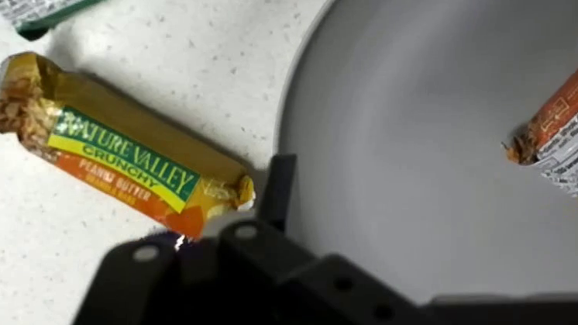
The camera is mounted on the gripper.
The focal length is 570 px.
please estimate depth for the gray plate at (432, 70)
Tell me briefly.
Depth: 234 millimeters.
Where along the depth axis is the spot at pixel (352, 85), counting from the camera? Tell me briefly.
Estimated at 243 millimeters.
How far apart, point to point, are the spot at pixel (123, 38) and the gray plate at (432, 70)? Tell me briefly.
Somewhere around 139 millimeters.
